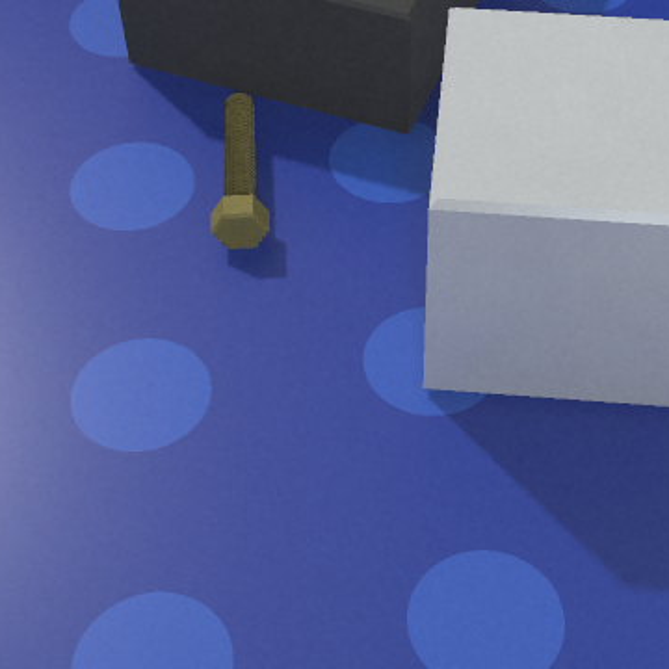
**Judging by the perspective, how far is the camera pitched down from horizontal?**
~51 degrees.

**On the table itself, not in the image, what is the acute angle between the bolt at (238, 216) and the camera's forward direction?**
~0 degrees.

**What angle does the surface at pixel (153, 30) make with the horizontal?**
~90 degrees.

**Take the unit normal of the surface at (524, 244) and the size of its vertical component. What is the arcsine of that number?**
~0 degrees.

